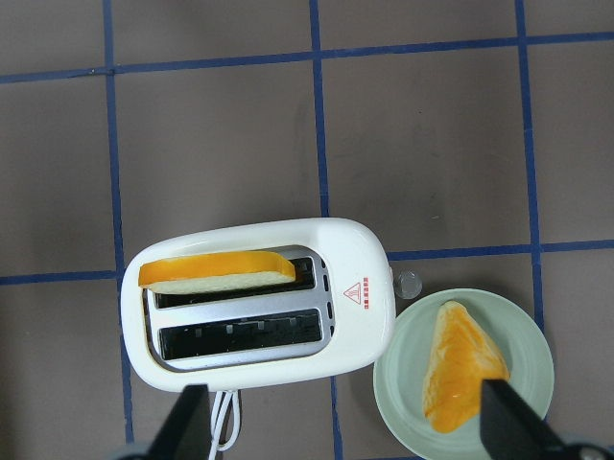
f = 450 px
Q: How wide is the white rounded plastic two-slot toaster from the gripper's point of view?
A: 12.9 cm.
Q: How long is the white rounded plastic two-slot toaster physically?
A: 22.0 cm.
